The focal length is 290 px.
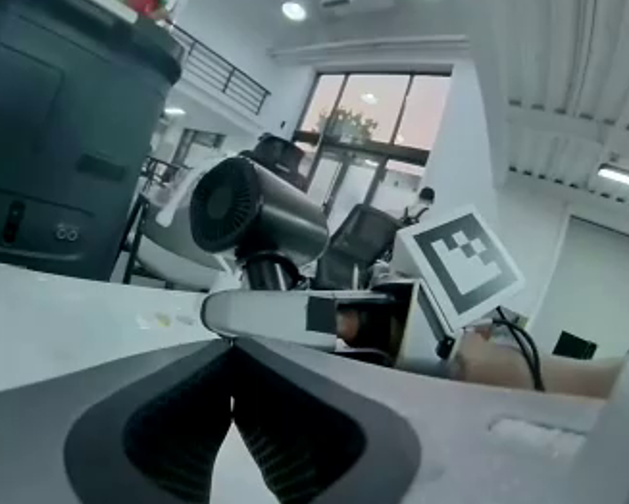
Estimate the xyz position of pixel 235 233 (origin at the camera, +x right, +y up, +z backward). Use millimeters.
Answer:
(-51, 11, -184)

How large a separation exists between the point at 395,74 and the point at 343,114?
143.8 cm

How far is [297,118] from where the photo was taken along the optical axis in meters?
6.677

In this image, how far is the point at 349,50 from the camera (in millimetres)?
5503

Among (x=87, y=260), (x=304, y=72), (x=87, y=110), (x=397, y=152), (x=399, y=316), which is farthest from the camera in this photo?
(x=304, y=72)

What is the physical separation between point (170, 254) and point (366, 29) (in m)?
6.293

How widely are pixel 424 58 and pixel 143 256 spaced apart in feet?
20.034

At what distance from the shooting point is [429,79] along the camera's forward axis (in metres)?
5.207

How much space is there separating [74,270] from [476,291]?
728mm

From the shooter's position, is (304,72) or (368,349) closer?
(368,349)

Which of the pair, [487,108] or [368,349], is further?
[487,108]

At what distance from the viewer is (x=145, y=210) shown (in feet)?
2.708

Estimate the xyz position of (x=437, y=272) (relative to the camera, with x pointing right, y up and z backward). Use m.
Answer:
(0.069, -0.012, -0.166)

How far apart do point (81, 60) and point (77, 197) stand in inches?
11.35

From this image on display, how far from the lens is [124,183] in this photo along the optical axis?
0.557 meters

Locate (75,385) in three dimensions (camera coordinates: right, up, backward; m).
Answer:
(-0.060, -0.040, -0.060)

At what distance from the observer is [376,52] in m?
5.259

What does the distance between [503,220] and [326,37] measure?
5.039 m

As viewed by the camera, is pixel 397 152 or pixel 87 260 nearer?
pixel 87 260

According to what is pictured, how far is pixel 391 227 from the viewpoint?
1.924 metres

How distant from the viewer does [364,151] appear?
5.907 m

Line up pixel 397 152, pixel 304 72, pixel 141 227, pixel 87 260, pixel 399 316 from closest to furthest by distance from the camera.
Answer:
pixel 399 316 → pixel 87 260 → pixel 141 227 → pixel 397 152 → pixel 304 72

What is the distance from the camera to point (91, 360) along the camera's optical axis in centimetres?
34.3
